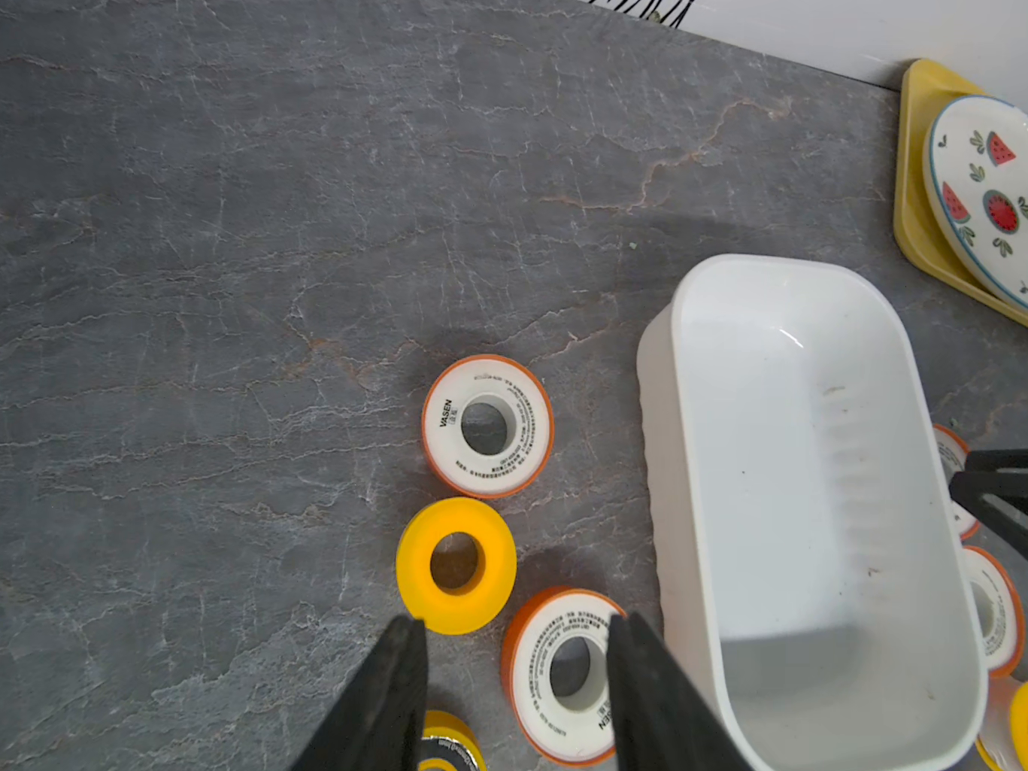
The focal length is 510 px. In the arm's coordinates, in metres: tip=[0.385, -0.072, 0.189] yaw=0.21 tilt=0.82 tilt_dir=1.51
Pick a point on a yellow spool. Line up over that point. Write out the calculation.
Yellow spool: at (455, 565)
Where the gripper would land: (426, 570)
Error right in the picture ≈ 0.018 m
Error up in the picture ≈ 0.000 m
Picture right, in the arm's axes = (cos(yaw), sin(yaw)) = (cos(0.21), sin(0.21)) = (0.978, 0.208)
Picture up, in the arm's axes = (-sin(yaw), cos(yaw)) = (-0.208, 0.978)
Move = error right · picture right + error up · picture up = 0.018 · (0.978, 0.208) + 0.000 · (-0.208, 0.978) = (0.018, 0.004) m
Target = tip + move = (0.385, -0.072) + (0.018, 0.004) = (0.403, -0.068) m
Distance to move = √(0.018² + 0.004²) = 0.018 m
Lined up before moving (within 0.02 m)? 0.018 < 0.02, so yes
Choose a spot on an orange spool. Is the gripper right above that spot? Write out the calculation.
Orange spool: at (565, 675)
Where the gripper would land: (426, 570)
Error right in the picture ≈ 0.079 m
Error up in the picture ≈ -0.053 m
Picture right, in the arm's axes = (cos(yaw), sin(yaw)) = (cos(0.21), sin(0.21)) = (0.978, 0.208)
Picture up, in the arm's axes = (-sin(yaw), cos(yaw)) = (-0.208, 0.978)
Move = error right · picture right + error up · picture up = 0.079 · (0.978, 0.208) + (-0.053) · (-0.208, 0.978) = (0.088, -0.035) m
Target = tip + move = (0.385, -0.072) + (0.088, -0.035) = (0.473, -0.107) m
Distance to move = √(0.088² + (-0.035)²) = 0.095 m
Lined up (within 0.02 m)? 0.095 ≥ 0.02, so no
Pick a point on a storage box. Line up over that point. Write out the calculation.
Storage box: at (814, 481)
Where the gripper would land: (426, 570)
Error right in the picture ≈ 0.253 m
Error up in the picture ≈ 0.043 m
Picture right, in the arm's axes = (cos(yaw), sin(yaw)) = (cos(0.21), sin(0.21)) = (0.978, 0.208)
Picture up, in the arm's axes = (-sin(yaw), cos(yaw)) = (-0.208, 0.978)
Move = error right · picture right + error up · picture up = 0.253 · (0.978, 0.208) + 0.043 · (-0.208, 0.978) = (0.238, 0.095) m
Target = tip + move = (0.385, -0.072) + (0.238, 0.095) = (0.623, 0.023) m
Distance to move = √(0.238² + 0.095²) = 0.256 m
Lined up before moving (within 0.02 m)? 0.256 ≥ 0.02, so no
